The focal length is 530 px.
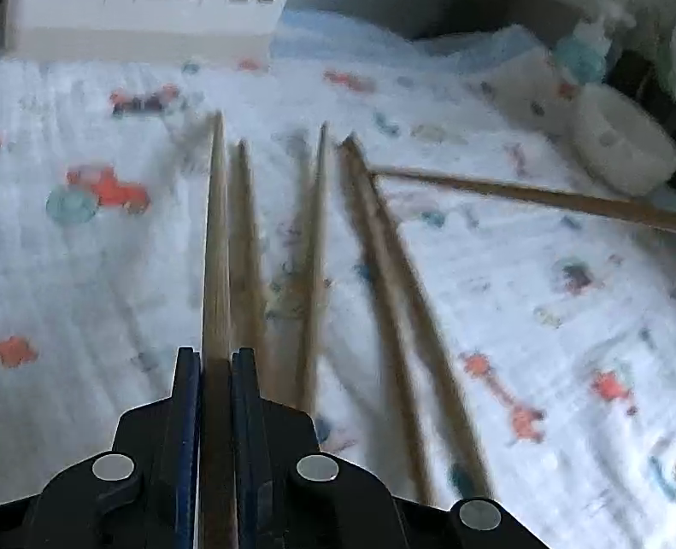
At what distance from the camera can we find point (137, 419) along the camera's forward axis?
0.095 meters

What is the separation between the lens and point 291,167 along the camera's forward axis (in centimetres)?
27.1

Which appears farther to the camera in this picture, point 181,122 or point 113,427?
point 181,122

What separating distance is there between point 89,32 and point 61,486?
0.280 meters

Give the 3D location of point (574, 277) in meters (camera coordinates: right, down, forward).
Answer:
(0.154, 0.004, 0.316)

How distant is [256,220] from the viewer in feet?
0.760

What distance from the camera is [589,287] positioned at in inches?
12.42

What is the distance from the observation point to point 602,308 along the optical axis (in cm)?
30.5

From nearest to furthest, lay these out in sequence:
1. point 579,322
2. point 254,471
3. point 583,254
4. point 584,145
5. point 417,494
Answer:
point 254,471
point 417,494
point 579,322
point 583,254
point 584,145

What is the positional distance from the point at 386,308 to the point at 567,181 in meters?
0.281

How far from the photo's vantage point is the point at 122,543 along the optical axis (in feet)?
0.220

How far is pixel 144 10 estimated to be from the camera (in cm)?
27.0

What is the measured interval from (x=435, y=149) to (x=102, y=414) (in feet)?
0.924

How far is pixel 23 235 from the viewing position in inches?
6.88

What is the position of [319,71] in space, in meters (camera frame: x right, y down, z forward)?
(-0.010, -0.152, 0.378)

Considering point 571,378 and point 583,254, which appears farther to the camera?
point 583,254

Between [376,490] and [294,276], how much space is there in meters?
0.144

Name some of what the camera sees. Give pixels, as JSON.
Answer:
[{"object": "gripped chopstick", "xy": [217, 225]}]
